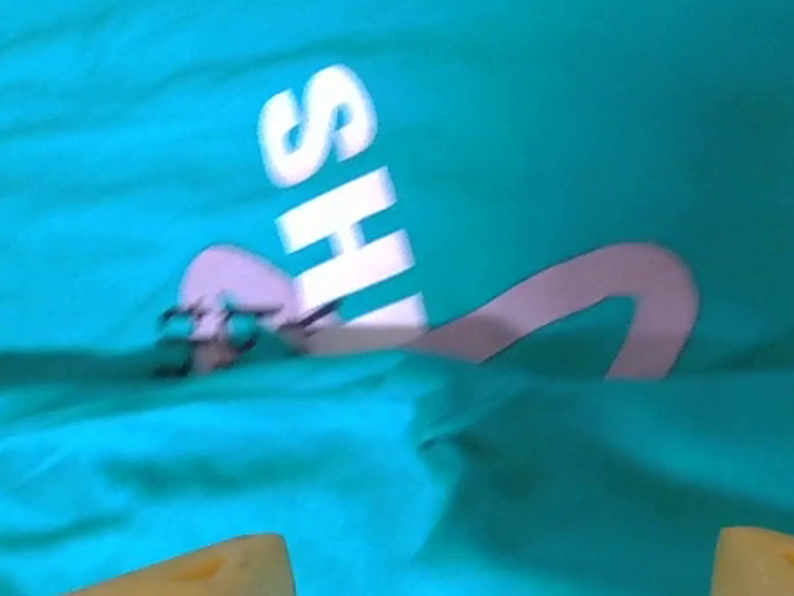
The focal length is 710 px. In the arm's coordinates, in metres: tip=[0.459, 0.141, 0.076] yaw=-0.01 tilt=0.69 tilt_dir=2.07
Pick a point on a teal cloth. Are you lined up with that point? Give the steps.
Teal cloth: pixel (787, 74)
Where the gripper would land if lowered straight down: (605, 505)
Gap right in the picture: about 0.042 m
Gap up in the picture: about 0.087 m
Picture right, in the arm's axes = (cos(yaw), sin(yaw)) = (cos(-0.01), sin(-0.01)) = (1.000, -0.010)
Picture up, in the arm's axes = (-sin(yaw), cos(yaw)) = (0.010, 1.000)
Move = gap right * picture right + gap up * picture up = 0.042 * (1.000, -0.010) + 0.087 * (0.010, 1.000) = (0.043, 0.087) m
New position = tip + move = (0.459, 0.141) + (0.043, 0.087) = (0.502, 0.228) m
Distance to move = sqrt(0.043^2 + 0.087^2) = 0.097 m
Lined up (within 0.02 m)? 0.097 >= 0.02, so no
